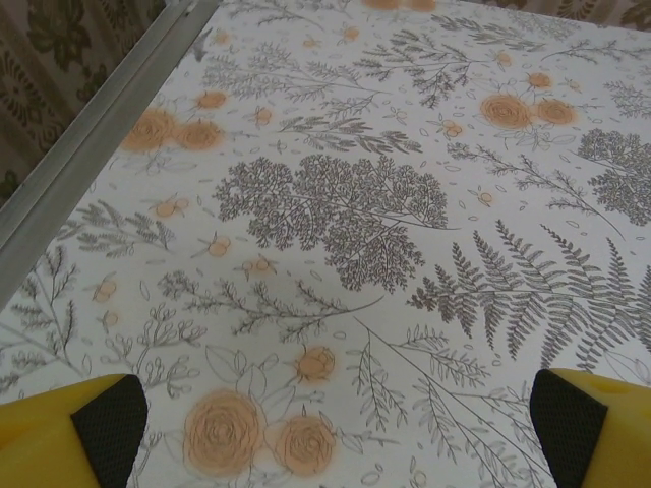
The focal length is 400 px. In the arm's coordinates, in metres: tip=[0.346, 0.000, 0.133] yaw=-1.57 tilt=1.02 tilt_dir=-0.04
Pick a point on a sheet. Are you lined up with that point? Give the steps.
Sheet: pixel (371, 212)
Spot straight below the gripper: (322, 443)
Gap right in the picture: about 0.032 m
Gap up in the picture: about 0.138 m
Picture right, in the arm's axes = (cos(yaw), sin(yaw)) = (cos(-1.57), sin(-1.57)) = (0.001, -1.000)
Picture up, in the arm's axes = (-sin(yaw), cos(yaw)) = (1.000, 0.001)
Move = gap right * picture right + gap up * picture up = 0.032 * (0.001, -1.000) + 0.138 * (1.000, 0.001) = (0.138, -0.032) m
Goal = tip + move = (0.346, 0.000) + (0.138, -0.032) = (0.484, -0.032) m
Length of the move = sqrt(0.138^2 + (-0.032)^2) = 0.142 m
Lined up (within 0.02 m)? 0.142 >= 0.02, so no
